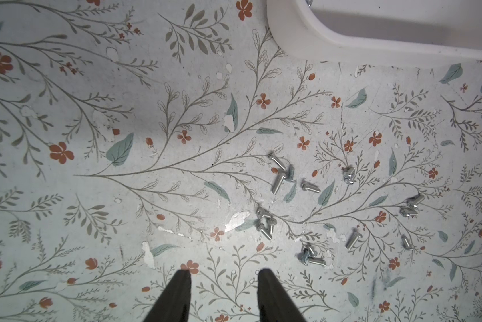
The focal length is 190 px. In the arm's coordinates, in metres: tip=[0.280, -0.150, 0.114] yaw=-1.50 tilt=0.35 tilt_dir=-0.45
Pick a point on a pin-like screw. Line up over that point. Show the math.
Pin-like screw: at (281, 177)
Where the gripper would land: (210, 204)
Offset right in the picture ≈ 0.077 m
Offset up in the picture ≈ 0.025 m
Picture right, in the arm's axes = (cos(yaw), sin(yaw)) = (cos(-1.50), sin(-1.50)) = (0.071, -0.997)
Picture up, in the arm's axes = (-sin(yaw), cos(yaw)) = (0.997, 0.071)
Move = offset right × picture right + offset up × picture up = 0.077 × (0.071, -0.997) + 0.025 × (0.997, 0.071) = (0.030, -0.075) m
Target = tip + move = (0.280, -0.150) + (0.030, -0.075) = (0.310, -0.225) m
Length of the move = √(0.030² + (-0.075)²) = 0.081 m
Already lined up (within 0.02 m)? 0.081 ≥ 0.02, so no
